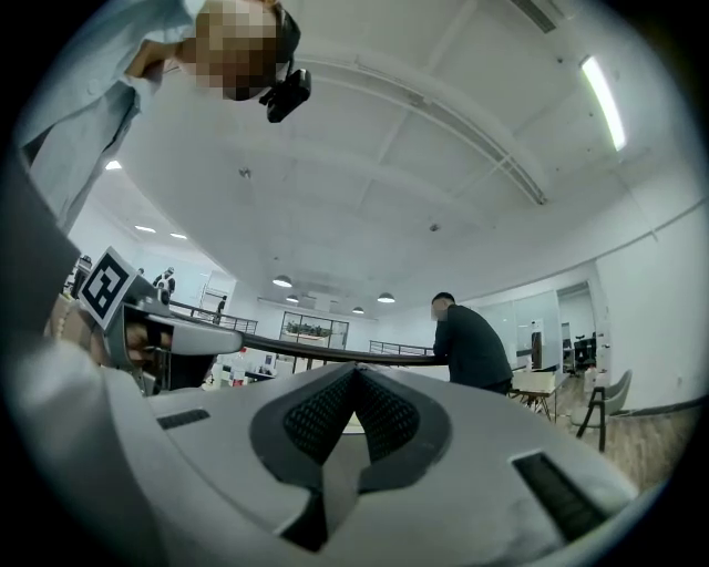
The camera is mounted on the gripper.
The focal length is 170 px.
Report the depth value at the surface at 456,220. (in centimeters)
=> 309.8 centimeters or so.
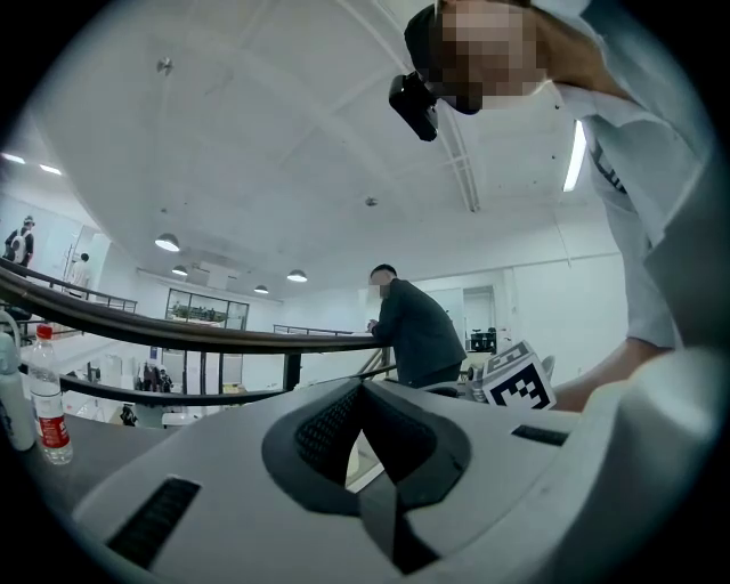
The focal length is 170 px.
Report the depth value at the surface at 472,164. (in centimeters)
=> 189.2 centimeters or so.
